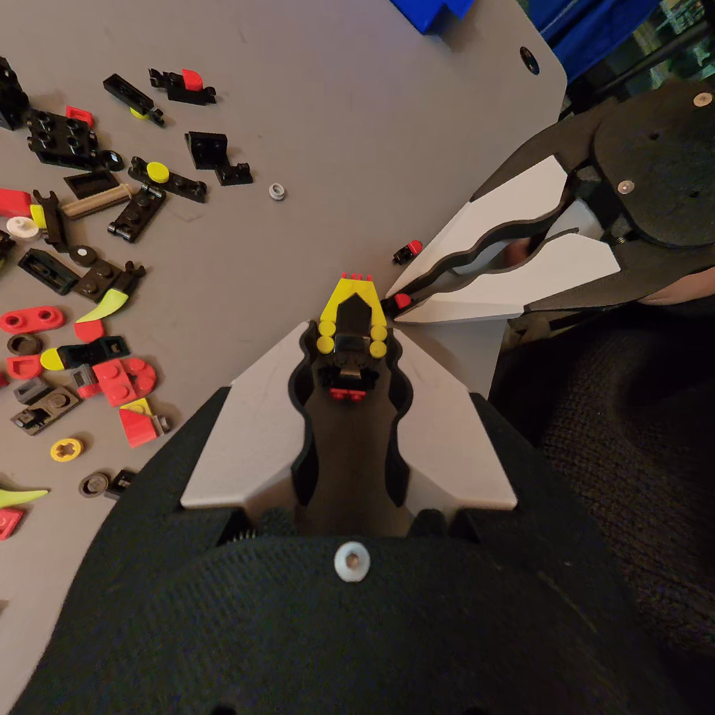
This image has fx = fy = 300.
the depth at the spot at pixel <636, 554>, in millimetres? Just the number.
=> 135
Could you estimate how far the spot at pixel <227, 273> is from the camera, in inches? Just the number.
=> 5.5
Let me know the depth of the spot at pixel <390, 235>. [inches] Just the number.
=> 7.5
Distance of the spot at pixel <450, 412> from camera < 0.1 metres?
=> yes
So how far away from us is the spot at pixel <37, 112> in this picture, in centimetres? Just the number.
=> 11.1
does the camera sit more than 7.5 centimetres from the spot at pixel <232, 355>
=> yes
